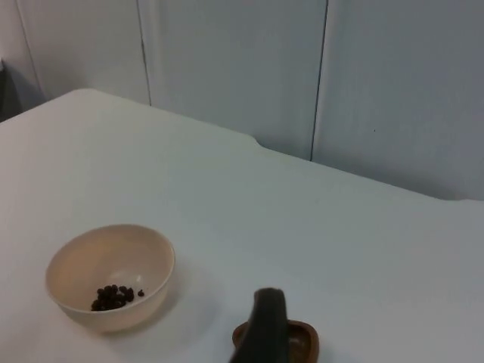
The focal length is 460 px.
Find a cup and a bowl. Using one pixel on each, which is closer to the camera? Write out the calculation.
Cup: pixel (299, 341), depth ≈ 51.1 cm
Bowl: pixel (111, 276), depth ≈ 59.9 cm
Compare the depths: 51.1 < 59.9
Answer: cup
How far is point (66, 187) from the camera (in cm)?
78.2
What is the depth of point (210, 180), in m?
0.802
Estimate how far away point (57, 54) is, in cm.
112.3
